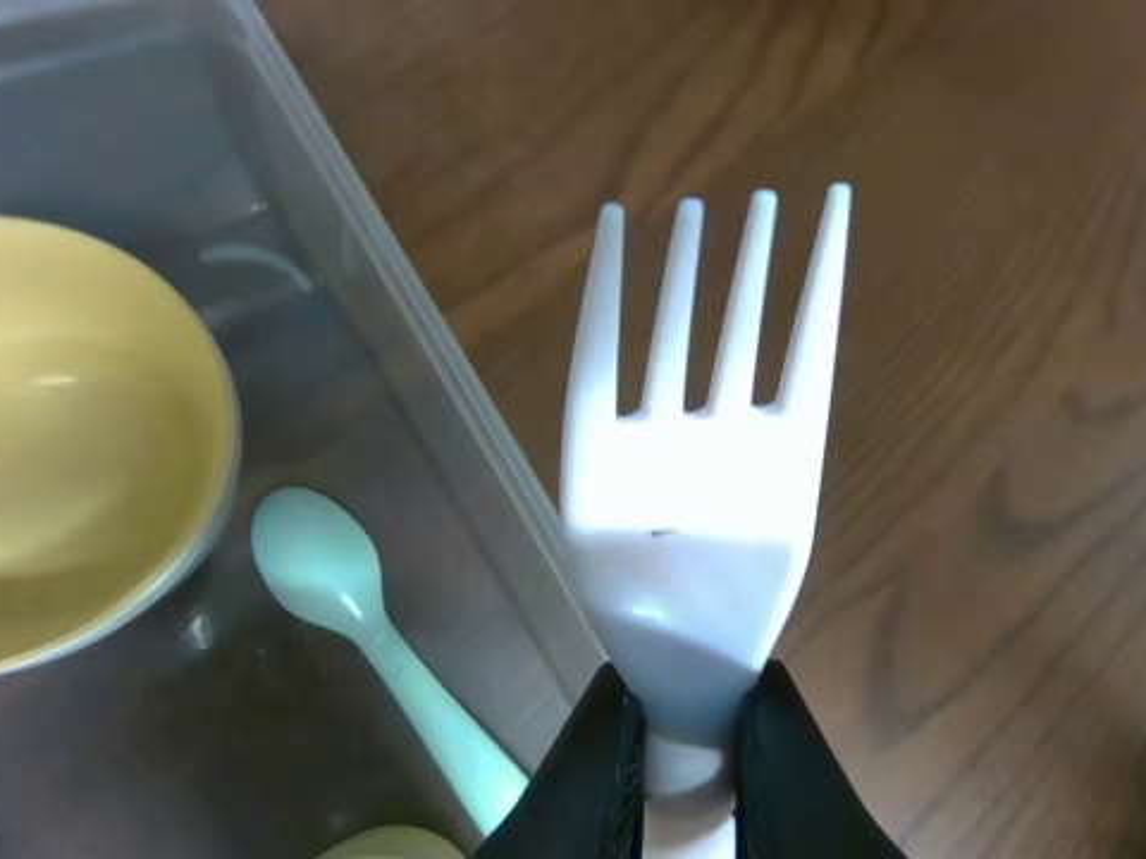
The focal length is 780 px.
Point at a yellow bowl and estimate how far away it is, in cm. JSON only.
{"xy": [75, 425], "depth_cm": 22.3}
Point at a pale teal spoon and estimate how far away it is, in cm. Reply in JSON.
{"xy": [313, 547], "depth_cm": 25.1}
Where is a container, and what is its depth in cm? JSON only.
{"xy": [206, 740], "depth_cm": 24.0}
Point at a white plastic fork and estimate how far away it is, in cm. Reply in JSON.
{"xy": [695, 571], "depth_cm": 9.0}
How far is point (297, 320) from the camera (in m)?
0.28
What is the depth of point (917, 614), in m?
0.32
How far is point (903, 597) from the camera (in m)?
0.32
